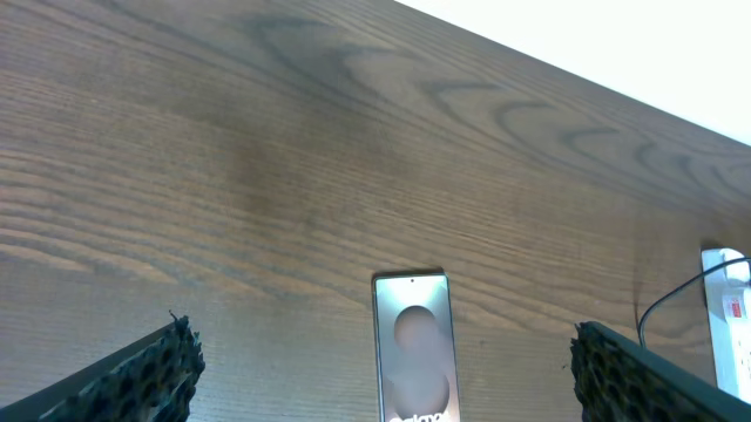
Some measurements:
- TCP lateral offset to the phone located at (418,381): 3.7 cm right
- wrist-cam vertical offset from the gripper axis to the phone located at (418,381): 21.9 cm down
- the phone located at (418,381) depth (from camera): 34.6 cm
